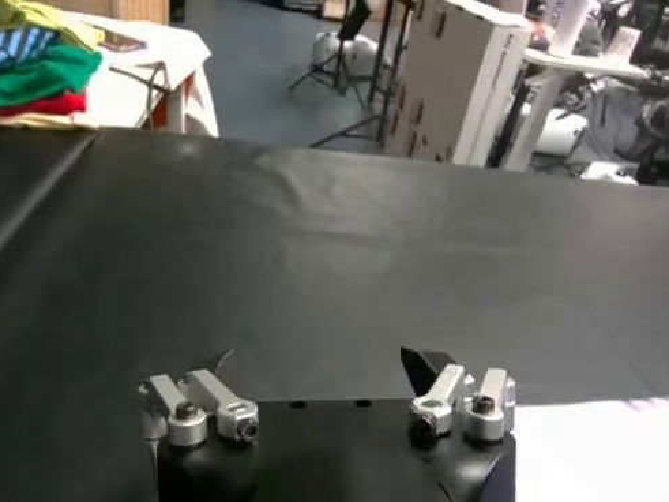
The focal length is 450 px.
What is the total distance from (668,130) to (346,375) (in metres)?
2.23

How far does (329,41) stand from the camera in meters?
3.58

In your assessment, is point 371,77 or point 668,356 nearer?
point 668,356

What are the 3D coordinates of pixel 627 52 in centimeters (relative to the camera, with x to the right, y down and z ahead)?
(85.3, -57.8, 136.1)

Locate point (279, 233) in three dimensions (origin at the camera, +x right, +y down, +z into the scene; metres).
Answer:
(-0.054, -0.017, 0.440)

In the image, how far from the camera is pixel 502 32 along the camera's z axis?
47.00 inches

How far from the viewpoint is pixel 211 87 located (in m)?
2.98

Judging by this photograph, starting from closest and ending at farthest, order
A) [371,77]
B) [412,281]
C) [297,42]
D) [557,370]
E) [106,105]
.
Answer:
[557,370] < [412,281] < [106,105] < [371,77] < [297,42]

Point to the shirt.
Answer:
(630,452)

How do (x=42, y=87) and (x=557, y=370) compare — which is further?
(x=42, y=87)

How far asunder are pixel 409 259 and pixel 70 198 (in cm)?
34.3

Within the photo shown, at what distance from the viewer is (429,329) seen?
14.62 inches

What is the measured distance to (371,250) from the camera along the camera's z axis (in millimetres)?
444

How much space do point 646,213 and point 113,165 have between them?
66.7cm

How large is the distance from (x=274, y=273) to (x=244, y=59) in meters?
3.63

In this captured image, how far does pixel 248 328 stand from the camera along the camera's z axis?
1.111ft

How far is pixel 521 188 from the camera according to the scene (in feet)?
1.99

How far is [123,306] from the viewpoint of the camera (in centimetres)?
33.3
